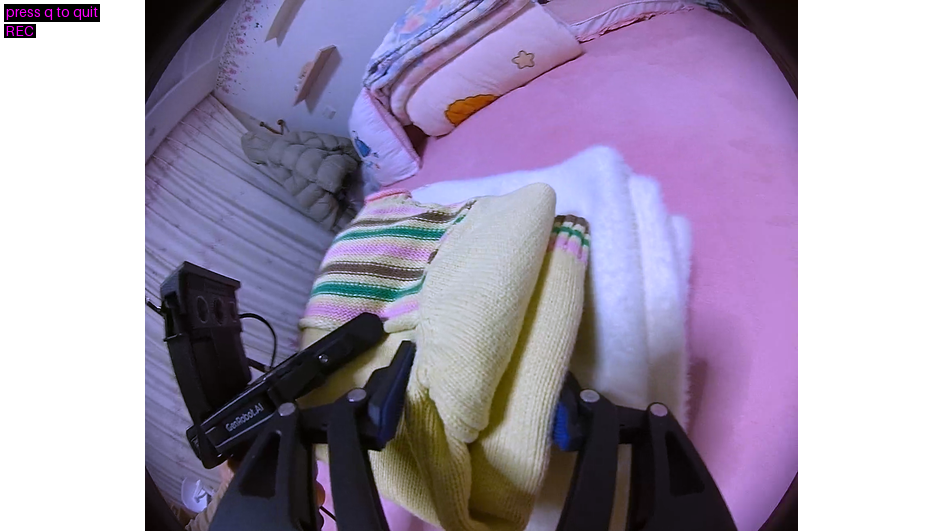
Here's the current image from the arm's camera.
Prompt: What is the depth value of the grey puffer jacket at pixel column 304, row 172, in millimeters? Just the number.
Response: 1073

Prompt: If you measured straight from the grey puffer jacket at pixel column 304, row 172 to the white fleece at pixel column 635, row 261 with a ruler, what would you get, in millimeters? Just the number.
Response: 1536

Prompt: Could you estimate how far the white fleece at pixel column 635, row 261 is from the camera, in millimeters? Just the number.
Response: 103

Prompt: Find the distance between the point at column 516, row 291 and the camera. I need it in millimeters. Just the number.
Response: 96

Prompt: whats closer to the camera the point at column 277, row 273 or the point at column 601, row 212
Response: point at column 601, row 212

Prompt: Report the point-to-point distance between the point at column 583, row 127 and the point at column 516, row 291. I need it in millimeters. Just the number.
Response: 420

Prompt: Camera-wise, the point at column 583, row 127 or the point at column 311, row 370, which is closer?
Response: point at column 311, row 370

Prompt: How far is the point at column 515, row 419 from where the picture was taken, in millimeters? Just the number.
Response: 77

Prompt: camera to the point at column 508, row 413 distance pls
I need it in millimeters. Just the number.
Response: 79

